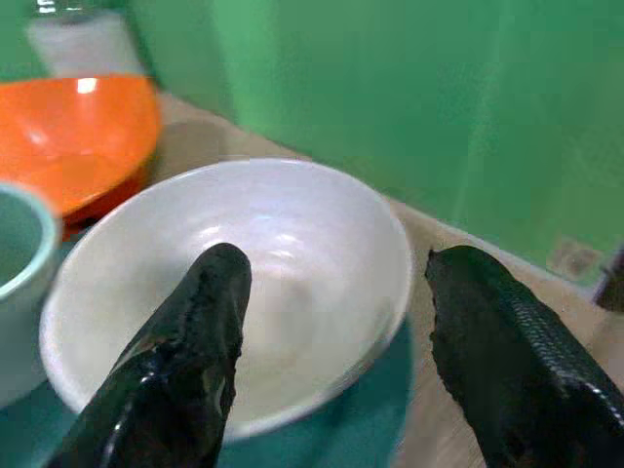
Seen from the camera, which is farther off, the bowl at [302, 302] or the spot at pixel [580, 347]?
The bowl at [302, 302], it's more distant.
So how far away from us is the spot at pixel [256, 199] in this picture?
Estimated at 220mm.
Say how far the spot at pixel [256, 199] is from the bowl at [302, 302].
About 63mm, straight-line.
Which has the larger distance to the camera, the spot at pixel [325, 229] or the spot at pixel [234, 287]?
The spot at pixel [325, 229] is the more distant one.
How far is it from the spot at pixel [540, 310] over to the spot at pixel [468, 306]?
Best guess: 14mm.
How much distance lies between the spot at pixel [325, 229] and the spot at pixel [580, 347], point to point?
Around 155mm.
Tell me how far it is between the spot at pixel [218, 298] and the spot at pixel [234, 287].
Roughly 9mm.
distance camera the spot at pixel [218, 298]
Roughly 73mm.
